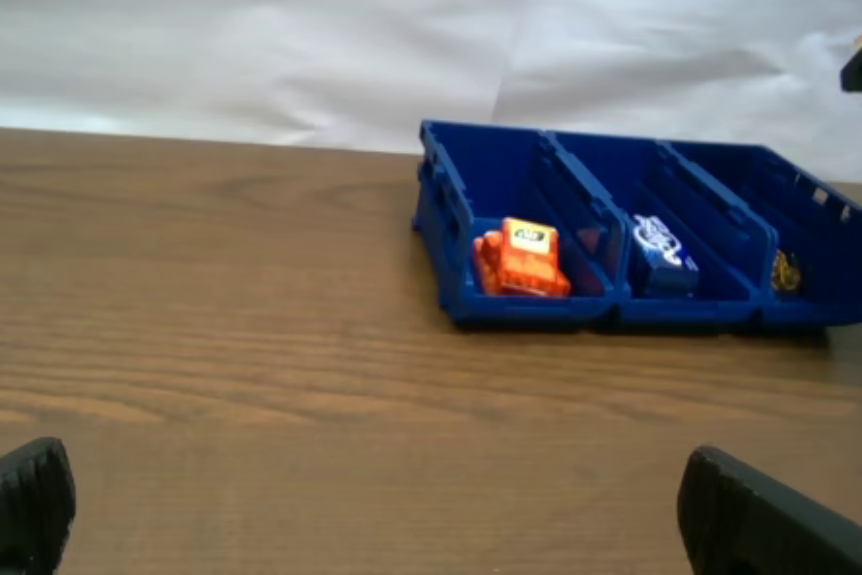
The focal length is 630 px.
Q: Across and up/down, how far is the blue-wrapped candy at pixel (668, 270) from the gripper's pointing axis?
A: right 17.5 centimeters and down 11.5 centimeters
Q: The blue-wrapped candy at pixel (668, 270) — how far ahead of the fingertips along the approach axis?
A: 29.0 centimeters
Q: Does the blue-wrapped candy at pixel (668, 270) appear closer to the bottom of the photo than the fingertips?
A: no
